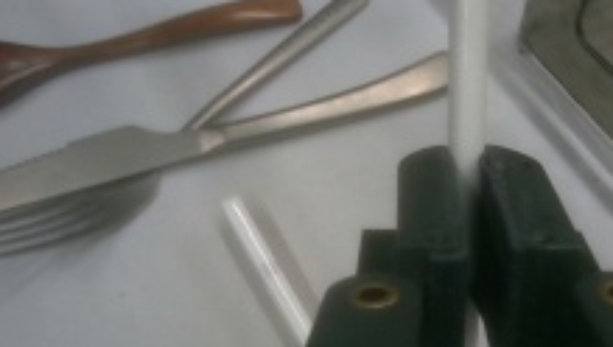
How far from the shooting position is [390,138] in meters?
0.251

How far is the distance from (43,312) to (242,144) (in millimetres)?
90

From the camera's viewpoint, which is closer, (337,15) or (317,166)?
(317,166)

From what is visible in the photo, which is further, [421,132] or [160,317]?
[421,132]

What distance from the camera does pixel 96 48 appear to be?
28.4 centimetres

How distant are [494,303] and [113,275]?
0.180 meters

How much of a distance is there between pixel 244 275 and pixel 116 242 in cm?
5.0

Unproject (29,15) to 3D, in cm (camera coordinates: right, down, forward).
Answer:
(-12.6, -7.4, 30.5)

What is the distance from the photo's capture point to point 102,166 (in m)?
0.251

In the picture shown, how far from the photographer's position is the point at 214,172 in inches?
9.85

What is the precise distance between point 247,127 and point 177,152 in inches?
1.13

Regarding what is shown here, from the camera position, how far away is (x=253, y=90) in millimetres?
269

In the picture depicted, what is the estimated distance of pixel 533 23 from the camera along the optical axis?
0.832ft

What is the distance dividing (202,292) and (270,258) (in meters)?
0.026

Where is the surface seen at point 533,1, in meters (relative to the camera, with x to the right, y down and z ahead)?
(0.097, -0.074, 0.247)

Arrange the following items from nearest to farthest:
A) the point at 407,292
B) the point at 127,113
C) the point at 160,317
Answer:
1. the point at 407,292
2. the point at 160,317
3. the point at 127,113

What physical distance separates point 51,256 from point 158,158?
5.1cm

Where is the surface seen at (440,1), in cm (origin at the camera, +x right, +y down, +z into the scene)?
(6.6, -8.4, 28.9)

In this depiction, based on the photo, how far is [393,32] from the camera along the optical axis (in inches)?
11.09

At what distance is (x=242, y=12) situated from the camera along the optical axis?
285 mm

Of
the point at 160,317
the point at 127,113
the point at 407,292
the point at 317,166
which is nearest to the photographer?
the point at 407,292

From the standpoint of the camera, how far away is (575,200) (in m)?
0.227

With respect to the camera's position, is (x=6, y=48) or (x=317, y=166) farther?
(x=6, y=48)
